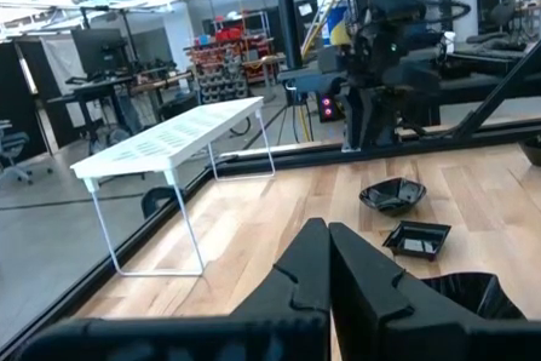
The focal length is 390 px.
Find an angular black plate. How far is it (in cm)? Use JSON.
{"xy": [418, 238], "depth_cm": 43.0}
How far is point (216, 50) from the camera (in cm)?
402.4
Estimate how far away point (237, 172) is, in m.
0.774
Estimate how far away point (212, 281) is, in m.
0.445
